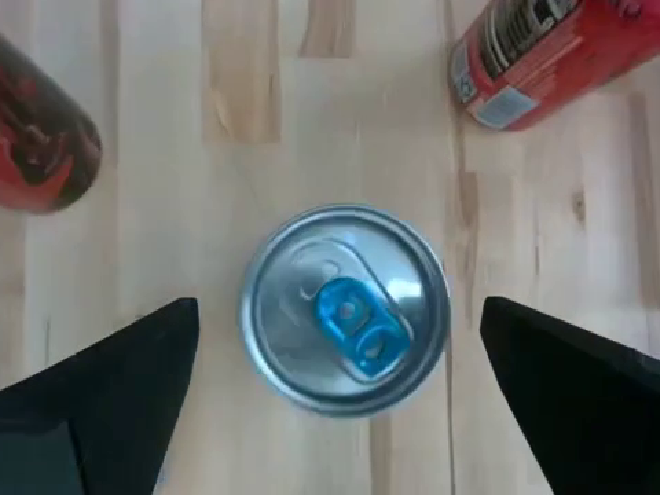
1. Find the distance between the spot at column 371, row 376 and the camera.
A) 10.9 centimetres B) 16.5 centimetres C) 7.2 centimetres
A
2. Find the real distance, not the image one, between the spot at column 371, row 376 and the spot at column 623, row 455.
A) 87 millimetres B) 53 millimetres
B
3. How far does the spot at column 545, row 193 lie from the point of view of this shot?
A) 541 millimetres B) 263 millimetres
B
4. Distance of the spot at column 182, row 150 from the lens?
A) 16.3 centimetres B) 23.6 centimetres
B
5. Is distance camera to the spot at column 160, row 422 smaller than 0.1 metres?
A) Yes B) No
A
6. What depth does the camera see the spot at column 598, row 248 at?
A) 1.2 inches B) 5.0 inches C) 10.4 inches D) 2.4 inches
C
